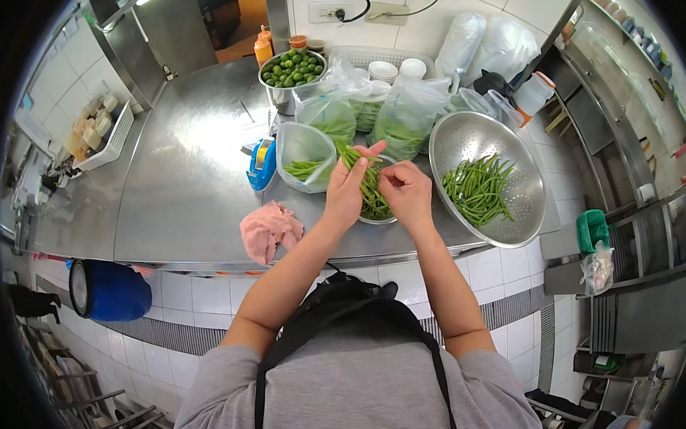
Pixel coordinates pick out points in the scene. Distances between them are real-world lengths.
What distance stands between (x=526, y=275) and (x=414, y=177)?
1726 millimetres

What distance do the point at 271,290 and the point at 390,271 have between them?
118.9 cm

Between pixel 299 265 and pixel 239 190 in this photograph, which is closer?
pixel 299 265

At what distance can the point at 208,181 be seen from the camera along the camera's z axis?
1.723 feet

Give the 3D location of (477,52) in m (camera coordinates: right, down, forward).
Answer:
(0.385, -0.482, 0.478)

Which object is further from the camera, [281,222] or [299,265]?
[281,222]

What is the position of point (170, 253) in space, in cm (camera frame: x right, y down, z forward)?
(-48.9, 10.8, 51.9)

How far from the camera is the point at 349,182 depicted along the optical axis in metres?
0.314

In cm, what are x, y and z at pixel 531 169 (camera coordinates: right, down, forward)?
(47.9, -11.9, 44.5)

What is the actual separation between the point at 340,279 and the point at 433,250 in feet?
0.879

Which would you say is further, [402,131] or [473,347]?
[402,131]

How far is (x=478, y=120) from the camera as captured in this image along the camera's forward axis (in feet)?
1.520

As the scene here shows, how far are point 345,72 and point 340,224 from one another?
1.198 feet

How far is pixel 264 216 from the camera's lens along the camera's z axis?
0.465m

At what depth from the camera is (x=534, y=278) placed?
4.340 feet

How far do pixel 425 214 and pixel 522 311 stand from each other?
172.9cm

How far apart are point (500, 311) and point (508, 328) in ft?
0.514

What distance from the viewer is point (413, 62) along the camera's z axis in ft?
1.894

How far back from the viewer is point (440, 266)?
314 mm

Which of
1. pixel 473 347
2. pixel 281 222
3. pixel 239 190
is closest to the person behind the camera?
pixel 473 347

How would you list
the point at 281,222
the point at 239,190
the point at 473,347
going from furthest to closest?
the point at 239,190, the point at 281,222, the point at 473,347

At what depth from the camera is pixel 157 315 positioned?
3.738 feet

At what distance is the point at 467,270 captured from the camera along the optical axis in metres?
1.369
